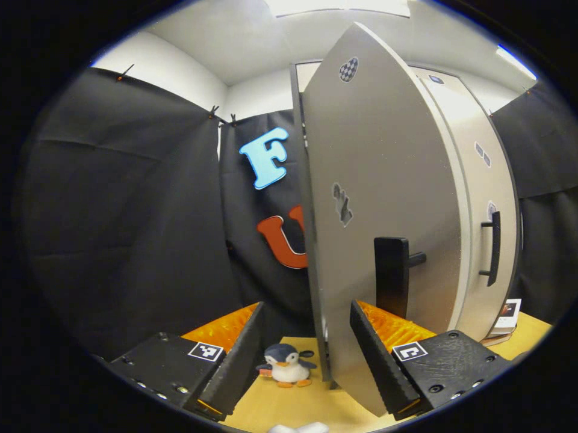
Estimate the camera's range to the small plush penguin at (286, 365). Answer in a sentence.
Looking through the camera, the small plush penguin at (286, 365) is about 44.4cm away.
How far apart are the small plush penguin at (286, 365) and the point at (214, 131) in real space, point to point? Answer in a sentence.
Measured in 3D, the distance from the small plush penguin at (286, 365) to the point at (214, 131) is 122.9cm.
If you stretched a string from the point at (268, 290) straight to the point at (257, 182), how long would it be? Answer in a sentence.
Measured point to point, the point at (268, 290) and the point at (257, 182) are 64.2cm apart.
